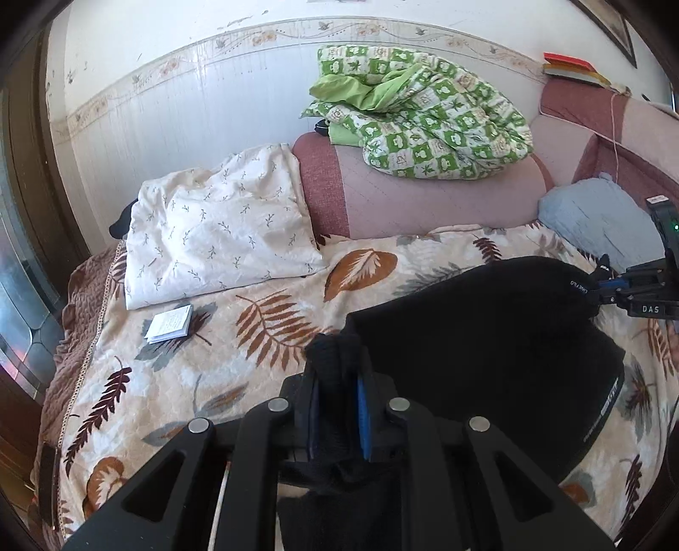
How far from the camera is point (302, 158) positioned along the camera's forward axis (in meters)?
0.541

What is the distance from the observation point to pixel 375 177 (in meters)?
0.507

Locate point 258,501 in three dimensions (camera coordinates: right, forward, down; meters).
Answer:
(-0.017, 0.039, 0.045)

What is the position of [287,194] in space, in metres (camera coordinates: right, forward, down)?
(-0.100, 0.489, -0.181)

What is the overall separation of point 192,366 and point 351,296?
257 mm

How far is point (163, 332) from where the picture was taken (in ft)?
1.082

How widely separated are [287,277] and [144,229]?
320mm

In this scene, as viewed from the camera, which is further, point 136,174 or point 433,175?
point 136,174

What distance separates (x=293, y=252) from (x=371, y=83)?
397 millimetres

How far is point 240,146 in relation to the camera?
0.655m

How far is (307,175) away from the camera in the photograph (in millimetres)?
523

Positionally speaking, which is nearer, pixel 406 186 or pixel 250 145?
pixel 406 186

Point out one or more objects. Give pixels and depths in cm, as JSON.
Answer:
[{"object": "leaf-print blanket", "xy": [178, 382], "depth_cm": 27.9}]

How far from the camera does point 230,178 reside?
1.596 ft

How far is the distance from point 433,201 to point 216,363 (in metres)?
0.526

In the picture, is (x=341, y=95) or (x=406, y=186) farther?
(x=406, y=186)

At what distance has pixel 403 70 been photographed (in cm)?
36.8

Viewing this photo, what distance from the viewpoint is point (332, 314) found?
0.370 meters
